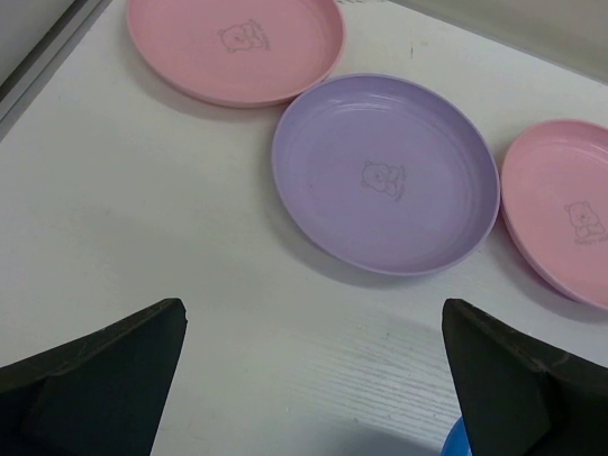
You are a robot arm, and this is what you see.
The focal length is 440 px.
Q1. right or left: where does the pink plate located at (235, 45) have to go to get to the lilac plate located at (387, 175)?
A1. right

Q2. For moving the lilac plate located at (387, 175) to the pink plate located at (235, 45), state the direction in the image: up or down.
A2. up

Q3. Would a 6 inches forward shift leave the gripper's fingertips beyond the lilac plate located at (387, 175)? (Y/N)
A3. N

